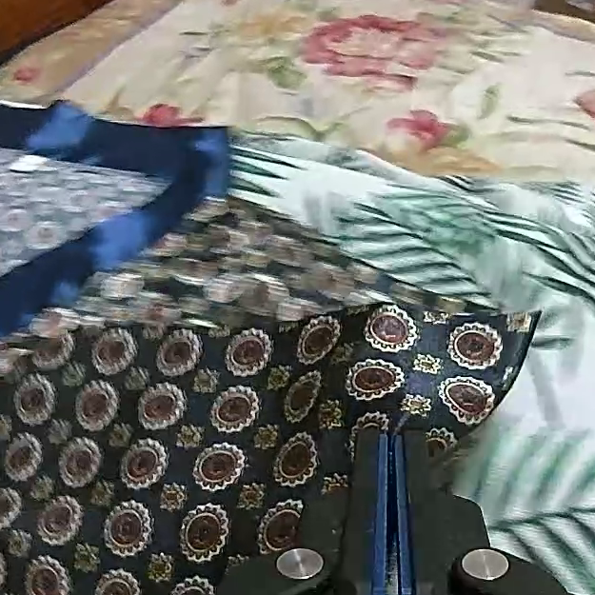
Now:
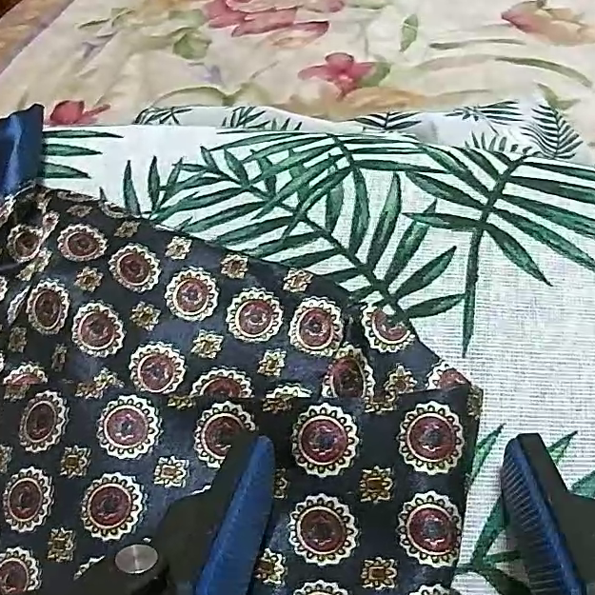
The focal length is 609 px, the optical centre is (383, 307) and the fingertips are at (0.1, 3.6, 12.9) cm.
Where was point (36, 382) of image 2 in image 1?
[254, 355]
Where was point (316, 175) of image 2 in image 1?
[459, 231]
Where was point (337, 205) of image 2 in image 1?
[479, 259]
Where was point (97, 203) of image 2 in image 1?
[288, 220]
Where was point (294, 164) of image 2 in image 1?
[447, 221]
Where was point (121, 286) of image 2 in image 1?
[323, 294]
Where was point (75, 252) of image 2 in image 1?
[283, 258]
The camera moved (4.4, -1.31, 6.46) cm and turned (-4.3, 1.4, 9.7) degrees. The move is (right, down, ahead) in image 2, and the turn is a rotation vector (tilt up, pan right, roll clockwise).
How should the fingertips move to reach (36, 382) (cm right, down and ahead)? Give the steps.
Same point in image 1: (254, 355)
Lens distortion: too large to triangulate
Depth by eye ≈ 15.1 cm
Right of the camera ≈ -9.8 cm
Down from the camera ≈ 2.1 cm
From the fingertips = (right, down, depth) − fingertips = (-9.8, 2.1, 15.1) − (0.1, 3.6, 12.9) = (-9.9, -1.5, 2.2) cm
Between the fingers? no
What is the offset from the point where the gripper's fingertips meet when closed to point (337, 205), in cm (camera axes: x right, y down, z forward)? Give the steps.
Same point in image 1: (479, 259)
Lens distortion: small
Corrected for the turn = (479, 259) rotated by (4.3, -1.4, -9.7) degrees = (451, 199)
Shift in x = 451 − 337 = 114 px
Pixels from centre = 451 − 383 = 68 px
Depth = (focal length × move right − pixels from centre × move ahead) / shift = (609 × 4.4 − 68 × 6.46) / 114 = (2679.6 − 439.28) / 114 = 2240.32 / 114 = 19.7 cm
Right of the camera = (x − centre x) × depth / focal length = (337 − 383) × 19.7 / 609 = -1.5 cm
Down from the camera = (y − centre y) × depth / focal length = (205 − 307) × 19.7 / 609 = -3.3 cm
From the fingertips = (right, down, depth) − fingertips = (-1.5, -3.3, 19.7) − (0.1, 3.6, 12.9) = (-1.6, -6.9, 6.8) cm
Between the fingers? no
